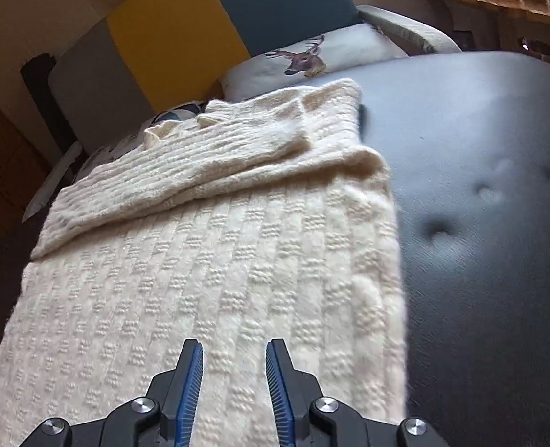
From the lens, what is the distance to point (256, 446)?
4.51 inches

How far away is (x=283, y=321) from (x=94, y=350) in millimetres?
155

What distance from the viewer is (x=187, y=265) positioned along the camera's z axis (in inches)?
8.71

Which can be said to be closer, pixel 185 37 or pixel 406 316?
pixel 406 316

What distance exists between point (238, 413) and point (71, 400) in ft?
0.481

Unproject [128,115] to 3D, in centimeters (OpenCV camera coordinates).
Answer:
(-51.8, -41.7, 96.7)

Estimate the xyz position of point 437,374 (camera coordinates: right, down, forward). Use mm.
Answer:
(89, 74, 127)

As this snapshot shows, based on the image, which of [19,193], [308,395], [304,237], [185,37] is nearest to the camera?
[308,395]

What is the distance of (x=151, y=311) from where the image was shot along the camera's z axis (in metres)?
0.200

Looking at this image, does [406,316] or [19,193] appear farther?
[19,193]

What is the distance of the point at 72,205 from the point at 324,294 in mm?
378

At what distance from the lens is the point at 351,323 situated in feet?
0.481

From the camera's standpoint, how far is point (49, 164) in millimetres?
1382

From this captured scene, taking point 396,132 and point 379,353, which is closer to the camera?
point 379,353

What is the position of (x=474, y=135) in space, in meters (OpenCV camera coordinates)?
(0.192, -0.090, 0.234)

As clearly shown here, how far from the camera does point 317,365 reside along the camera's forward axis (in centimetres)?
13.6

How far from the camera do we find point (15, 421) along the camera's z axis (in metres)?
0.156

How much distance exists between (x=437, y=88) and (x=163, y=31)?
86.8cm

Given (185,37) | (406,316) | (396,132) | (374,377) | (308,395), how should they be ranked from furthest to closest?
1. (185,37)
2. (396,132)
3. (406,316)
4. (374,377)
5. (308,395)

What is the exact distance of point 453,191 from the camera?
203 mm

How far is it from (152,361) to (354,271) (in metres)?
0.139

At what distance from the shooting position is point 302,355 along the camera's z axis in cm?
14.3

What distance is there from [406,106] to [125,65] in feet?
3.147
